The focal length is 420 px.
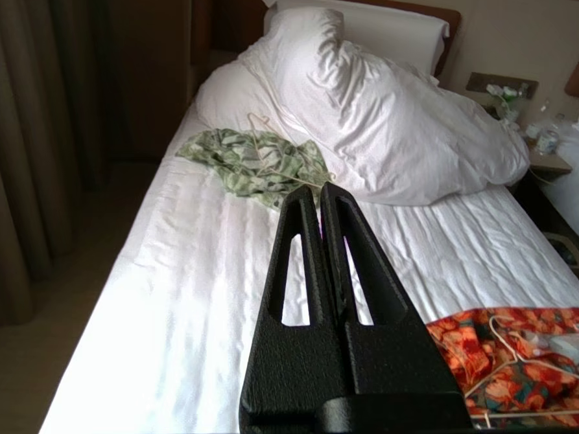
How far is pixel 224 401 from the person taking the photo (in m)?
0.695

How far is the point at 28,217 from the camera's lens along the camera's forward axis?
4.098 feet

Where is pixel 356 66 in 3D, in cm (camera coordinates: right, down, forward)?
(19.5, -44.7, 124.1)

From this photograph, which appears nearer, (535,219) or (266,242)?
(266,242)

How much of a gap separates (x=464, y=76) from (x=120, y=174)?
1799 mm

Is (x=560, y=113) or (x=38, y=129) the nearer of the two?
(x=38, y=129)

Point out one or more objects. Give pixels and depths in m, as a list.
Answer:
- shirt [513,374]: 0.776 m

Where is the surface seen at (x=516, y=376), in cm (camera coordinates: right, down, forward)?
(41.7, 29.4, 77.3)

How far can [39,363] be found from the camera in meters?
1.248

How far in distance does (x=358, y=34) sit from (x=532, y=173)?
3.404 feet

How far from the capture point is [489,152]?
1.320 m

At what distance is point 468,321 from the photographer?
0.861m

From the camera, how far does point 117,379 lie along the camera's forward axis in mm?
690

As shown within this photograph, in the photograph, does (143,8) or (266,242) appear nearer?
(266,242)

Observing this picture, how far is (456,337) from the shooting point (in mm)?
835

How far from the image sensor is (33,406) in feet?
3.761

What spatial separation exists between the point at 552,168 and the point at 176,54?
178.0 cm

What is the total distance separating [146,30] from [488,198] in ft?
5.282
